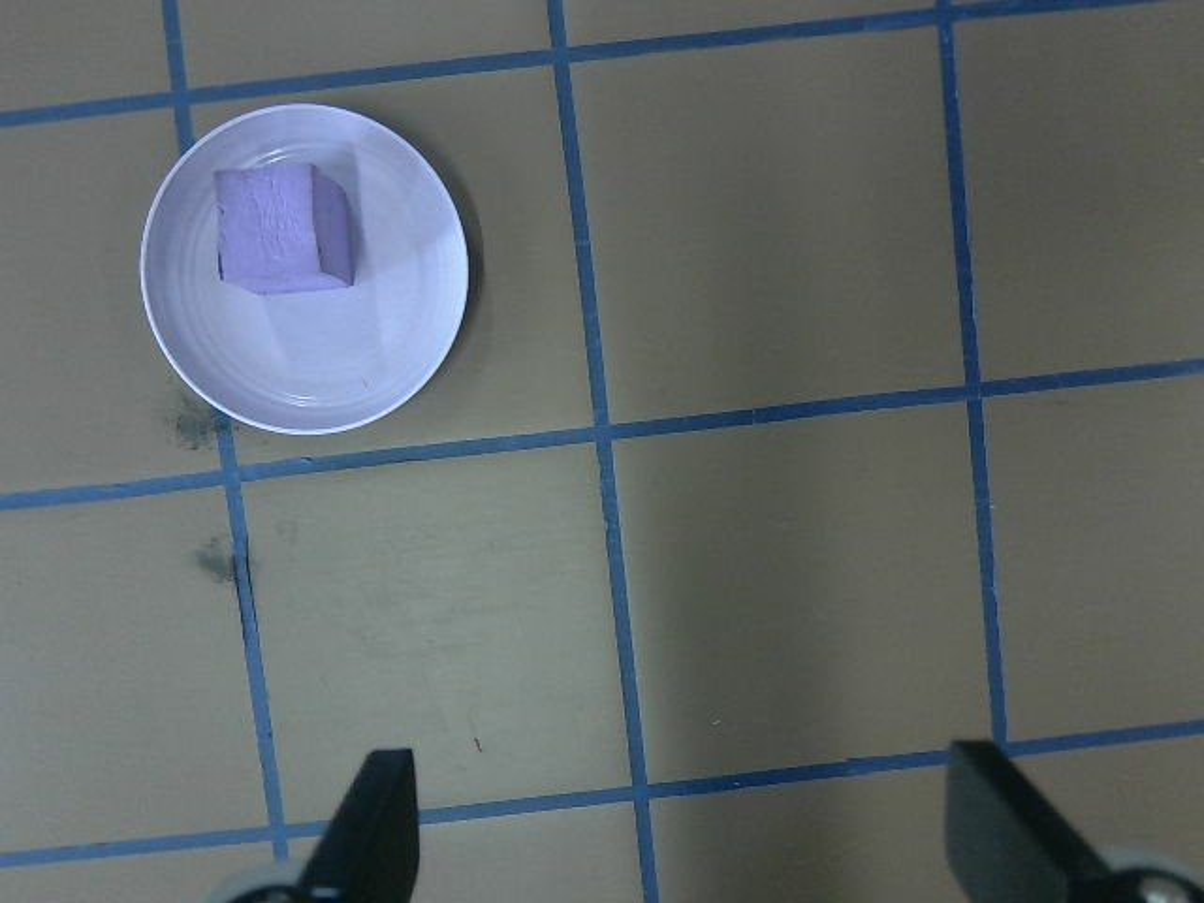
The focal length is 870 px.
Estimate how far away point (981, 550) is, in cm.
56.3
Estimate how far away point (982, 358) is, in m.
0.56
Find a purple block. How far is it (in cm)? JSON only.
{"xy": [283, 215], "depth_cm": 48.3}
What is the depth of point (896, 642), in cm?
56.6
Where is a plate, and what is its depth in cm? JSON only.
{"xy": [307, 362], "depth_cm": 54.8}
